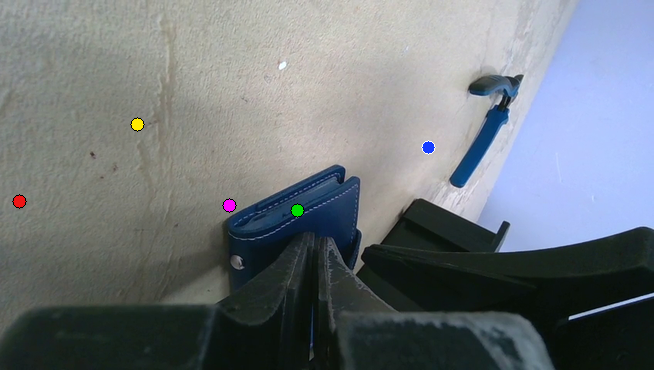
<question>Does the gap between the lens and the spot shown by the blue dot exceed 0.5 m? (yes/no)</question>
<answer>no</answer>
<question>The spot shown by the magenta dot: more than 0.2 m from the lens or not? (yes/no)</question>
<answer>no</answer>
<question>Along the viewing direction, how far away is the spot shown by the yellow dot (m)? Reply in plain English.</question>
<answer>Relative to the camera, the spot shown by the yellow dot sits at a depth of 0.088 m.</answer>
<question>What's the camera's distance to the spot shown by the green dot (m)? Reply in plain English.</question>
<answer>By my estimate, the spot shown by the green dot is 0.141 m from the camera.</answer>
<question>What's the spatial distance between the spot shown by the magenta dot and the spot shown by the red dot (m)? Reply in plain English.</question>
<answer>The spot shown by the magenta dot and the spot shown by the red dot are 0.061 m apart.</answer>
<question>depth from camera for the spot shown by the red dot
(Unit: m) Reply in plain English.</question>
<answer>In this image, the depth of the spot shown by the red dot is roughly 0.075 m.</answer>
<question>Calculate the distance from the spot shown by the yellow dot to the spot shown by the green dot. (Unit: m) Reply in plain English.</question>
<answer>The direct distance between the spot shown by the yellow dot and the spot shown by the green dot works out to 0.070 m.</answer>
